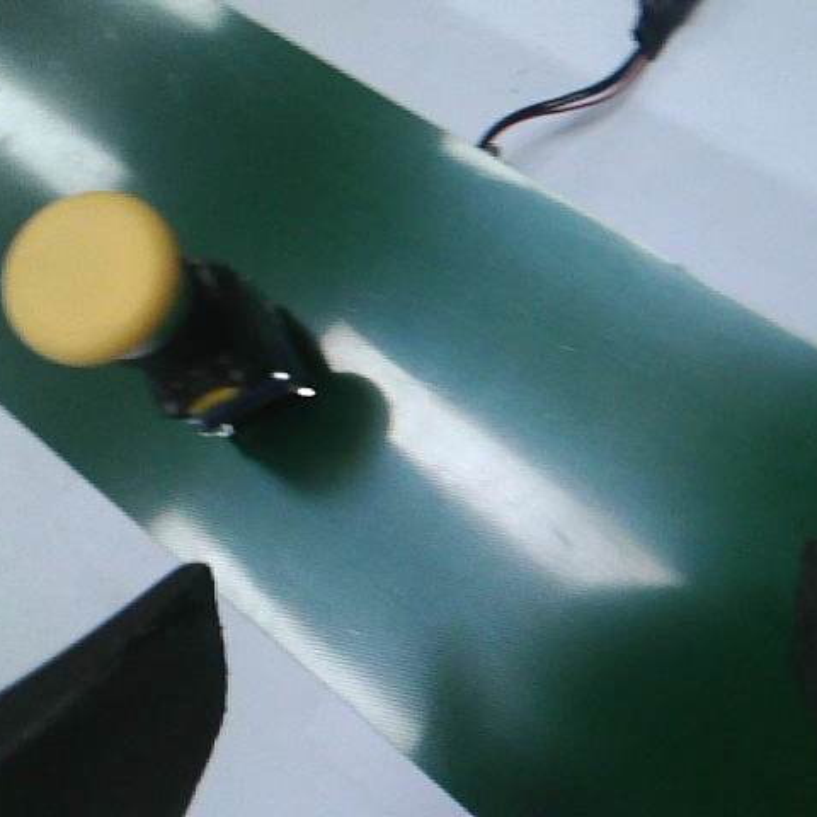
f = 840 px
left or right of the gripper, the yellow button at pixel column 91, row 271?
left
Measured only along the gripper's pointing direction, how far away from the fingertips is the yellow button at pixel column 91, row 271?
47 millimetres
